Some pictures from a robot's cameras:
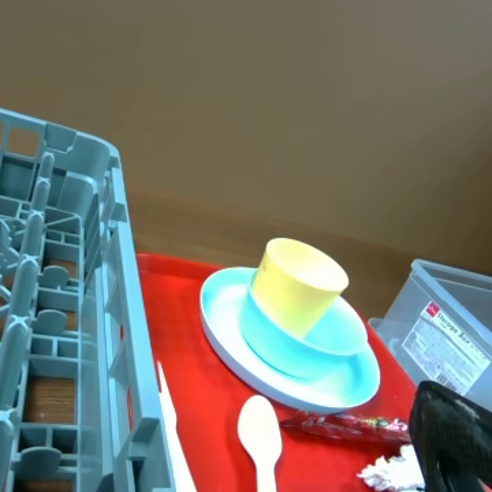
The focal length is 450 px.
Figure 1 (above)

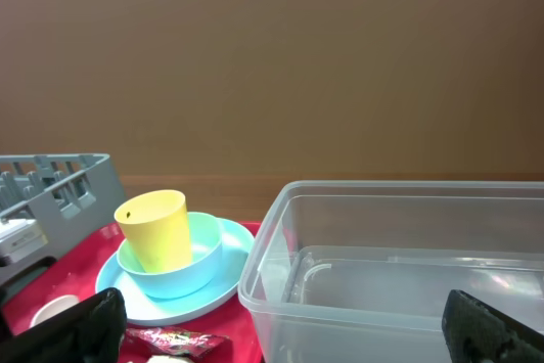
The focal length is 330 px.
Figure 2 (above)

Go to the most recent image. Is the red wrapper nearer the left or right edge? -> left
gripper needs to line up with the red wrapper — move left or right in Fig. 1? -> right
